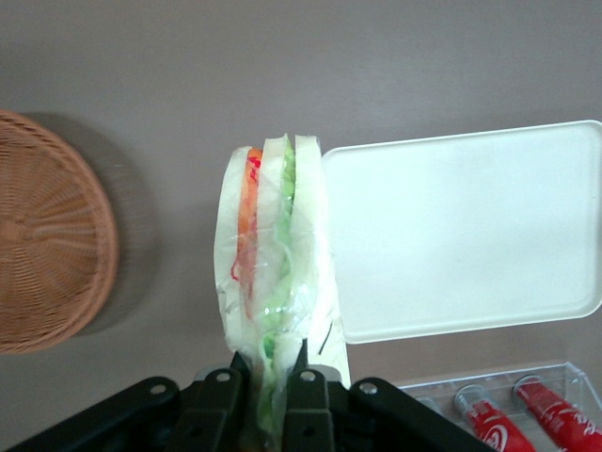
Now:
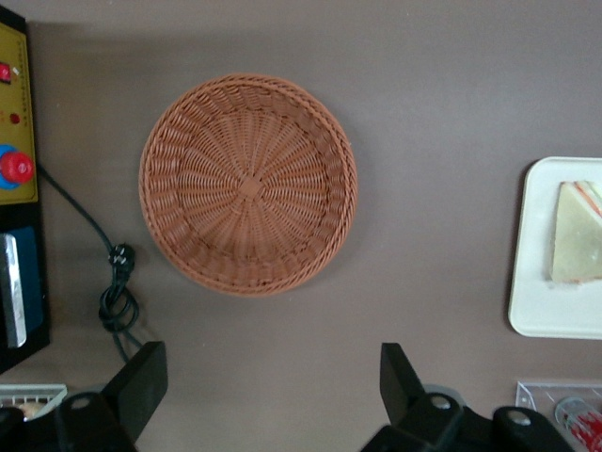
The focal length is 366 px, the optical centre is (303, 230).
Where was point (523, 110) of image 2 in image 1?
[298, 100]
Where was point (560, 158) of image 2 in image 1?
[348, 147]
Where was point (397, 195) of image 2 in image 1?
[181, 214]
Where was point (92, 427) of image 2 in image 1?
on the gripper
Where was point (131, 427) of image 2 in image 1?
on the gripper
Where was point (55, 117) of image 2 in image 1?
out of view
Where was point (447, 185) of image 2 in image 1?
hidden
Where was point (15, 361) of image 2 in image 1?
out of view
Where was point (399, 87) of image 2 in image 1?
[154, 93]
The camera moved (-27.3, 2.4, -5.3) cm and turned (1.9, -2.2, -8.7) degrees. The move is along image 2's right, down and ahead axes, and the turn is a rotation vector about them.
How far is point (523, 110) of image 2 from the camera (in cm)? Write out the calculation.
Same point in image 1: (298, 100)
Lens distortion: small
Without the rotation = (298, 100) rotated by (-1.9, 2.2, 8.7) degrees = (331, 115)
Shift in x = 331 - 523 = -192 px
Pixels from centre = 331 - 303 = 28 px
Depth = (focal length · move right - pixels from centre · move ahead) / shift = (366 · (-27.3) - 28 · (-5.3)) / (-192) = (-9991.8 - (-148.4)) / (-192) = -9843.4 / (-192) = 51.3 cm
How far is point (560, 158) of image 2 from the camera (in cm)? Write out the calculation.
Same point in image 1: (348, 147)
Lens distortion: small
Without the rotation = (348, 147) rotated by (-1.9, 2.2, 8.7) degrees = (373, 168)
Shift in x = 373 - 560 = -187 px
Pixels from centre = 373 - 303 = 70 px
Depth = (focal length · move right - pixels from centre · move ahead) / shift = (366 · (-27.3) - 70 · (-5.3)) / (-187) = (-9991.8 - (-371)) / (-187) = -9620.8 / (-187) = 51.4 cm
